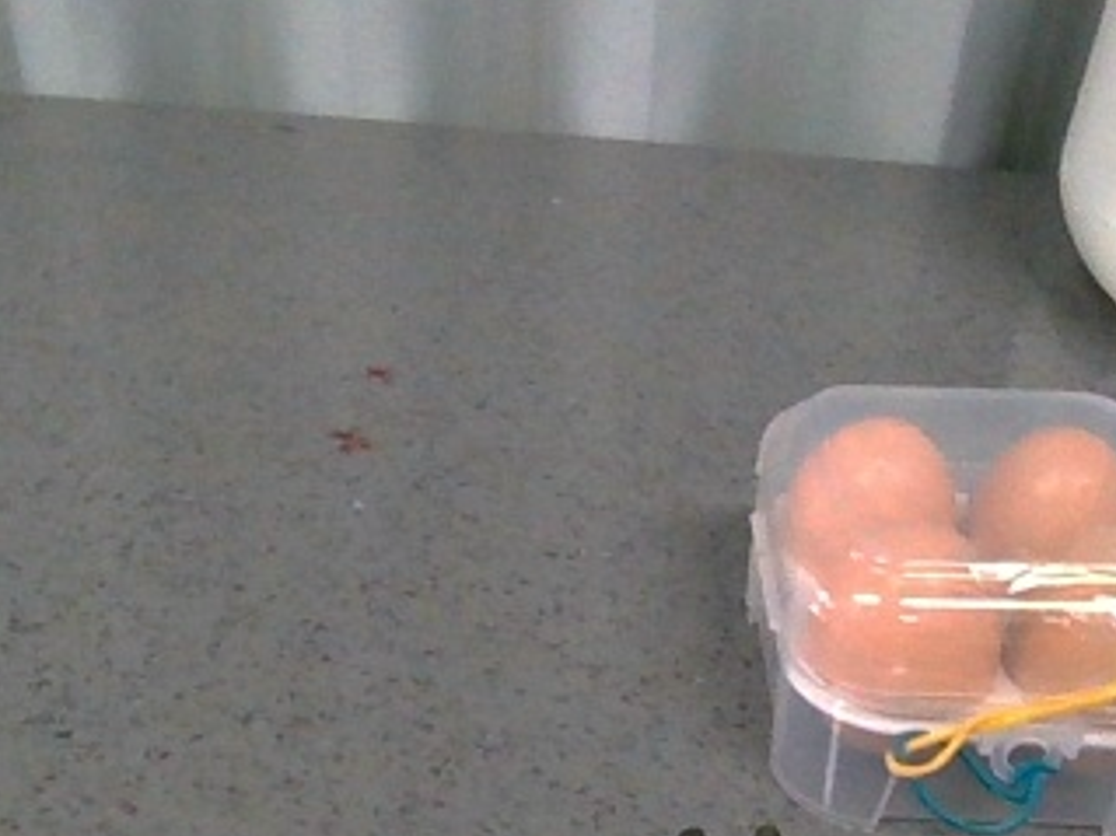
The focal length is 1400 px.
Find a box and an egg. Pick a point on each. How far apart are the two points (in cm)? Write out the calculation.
Box: at (998, 599), depth ≈ 29.0 cm
Egg: at (900, 634), depth ≈ 29.0 cm
Gap in the image plane ≈ 2.2 cm
Depth gap = 29.0 − 29.0 = 0.0 cm
Distance = √(gap in the image plane² + depth gap²) = √(2.2² + 0.0²) = 2.2 cm
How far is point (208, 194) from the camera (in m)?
0.623
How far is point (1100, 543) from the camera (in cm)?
30.8
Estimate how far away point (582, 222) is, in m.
0.623
